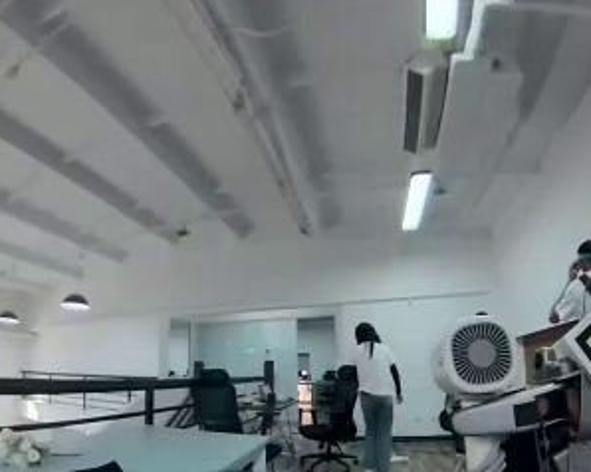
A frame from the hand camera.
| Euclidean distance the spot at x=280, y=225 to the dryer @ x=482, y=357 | 529.7cm |
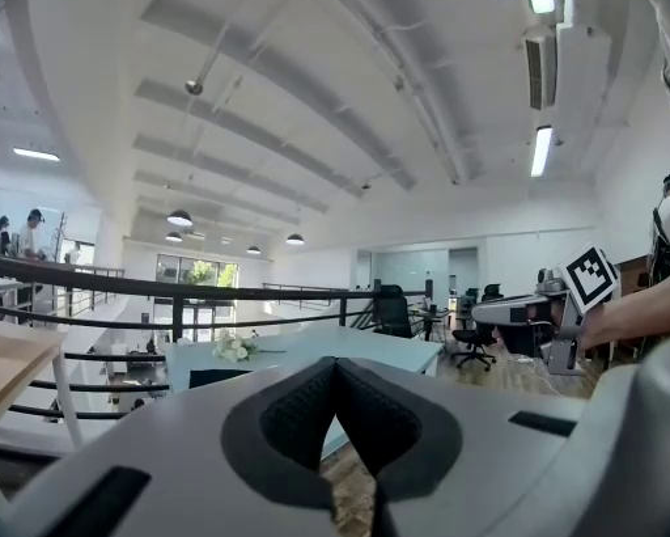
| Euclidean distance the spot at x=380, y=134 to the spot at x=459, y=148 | 146.6cm |
